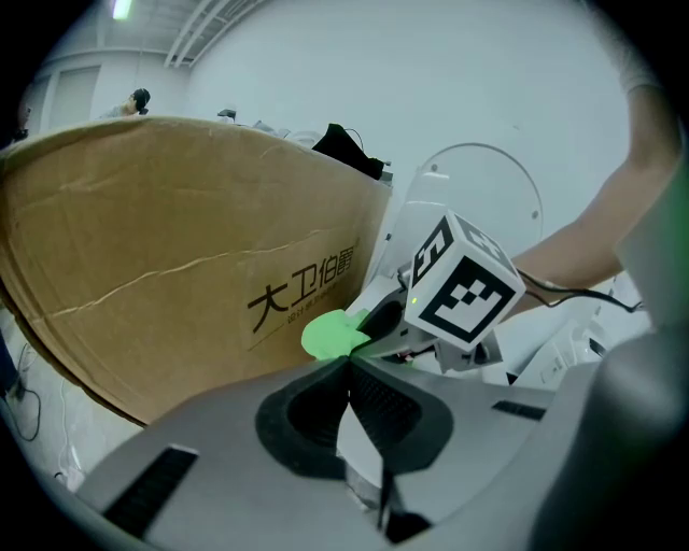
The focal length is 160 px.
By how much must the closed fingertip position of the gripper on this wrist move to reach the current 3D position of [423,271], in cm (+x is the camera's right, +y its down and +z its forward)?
(5.3, -5.7, 0.8)

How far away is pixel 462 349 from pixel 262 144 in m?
0.251

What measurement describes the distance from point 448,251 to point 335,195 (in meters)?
0.246

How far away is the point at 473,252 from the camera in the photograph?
79 millimetres

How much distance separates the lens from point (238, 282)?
182 millimetres

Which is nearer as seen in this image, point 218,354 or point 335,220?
point 218,354

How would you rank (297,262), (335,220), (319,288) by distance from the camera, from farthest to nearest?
(319,288) > (335,220) > (297,262)

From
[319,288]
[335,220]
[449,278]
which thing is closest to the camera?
[449,278]

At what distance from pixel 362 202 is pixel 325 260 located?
183 mm

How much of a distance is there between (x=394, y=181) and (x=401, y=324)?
61.7cm

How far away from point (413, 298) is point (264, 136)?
0.196 m

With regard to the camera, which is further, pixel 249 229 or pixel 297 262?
pixel 297 262

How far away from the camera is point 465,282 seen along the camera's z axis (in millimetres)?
87

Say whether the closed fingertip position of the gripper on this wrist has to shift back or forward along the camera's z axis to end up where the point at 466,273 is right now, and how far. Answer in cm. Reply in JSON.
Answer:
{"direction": "back", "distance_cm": 2.5}

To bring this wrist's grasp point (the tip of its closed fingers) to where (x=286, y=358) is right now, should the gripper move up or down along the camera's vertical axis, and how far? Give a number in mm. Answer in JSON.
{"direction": "down", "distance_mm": 150}

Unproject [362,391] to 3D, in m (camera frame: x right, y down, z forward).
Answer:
(0.011, 0.071, 0.088)

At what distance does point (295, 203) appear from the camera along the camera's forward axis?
20.9cm

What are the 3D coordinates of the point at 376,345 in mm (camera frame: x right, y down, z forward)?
(35, 77, 170)

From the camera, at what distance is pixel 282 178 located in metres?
0.166

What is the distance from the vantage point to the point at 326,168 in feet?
0.722

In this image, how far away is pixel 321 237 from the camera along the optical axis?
310 mm

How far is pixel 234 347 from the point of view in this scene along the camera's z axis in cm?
20.6

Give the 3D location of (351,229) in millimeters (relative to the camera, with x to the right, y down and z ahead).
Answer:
(19, -122, 417)

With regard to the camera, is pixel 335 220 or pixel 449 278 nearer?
pixel 449 278

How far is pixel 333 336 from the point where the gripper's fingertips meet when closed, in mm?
89

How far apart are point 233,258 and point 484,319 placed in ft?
0.789

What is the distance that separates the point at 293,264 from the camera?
0.877ft
